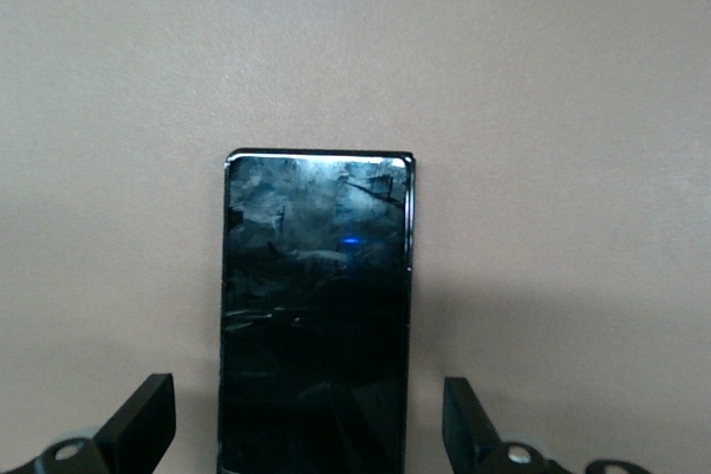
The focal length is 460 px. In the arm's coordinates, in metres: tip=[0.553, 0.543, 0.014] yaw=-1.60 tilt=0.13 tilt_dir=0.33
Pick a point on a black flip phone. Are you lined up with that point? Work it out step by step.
Black flip phone: pixel (320, 220)
Going straight down, the gripper lands at: (313, 385)
Gap right in the picture ≈ 0.003 m
Gap up in the picture ≈ 0.060 m
Picture right, in the arm's axes = (cos(yaw), sin(yaw)) = (cos(-1.60), sin(-1.60)) = (-0.029, -1.000)
Picture up, in the arm's axes = (-sin(yaw), cos(yaw)) = (1.000, -0.029)
Move = gap right × picture right + gap up × picture up = 0.003 × (-0.029, -1.000) + 0.060 × (1.000, -0.029) = (0.060, -0.005) m
New position = tip + move = (0.553, 0.543) + (0.060, -0.005) = (0.613, 0.538) m
Length of the move = √(0.060² + (-0.005)²) = 0.060 m
Lined up (within 0.02 m)? 0.060 ≥ 0.02, so no
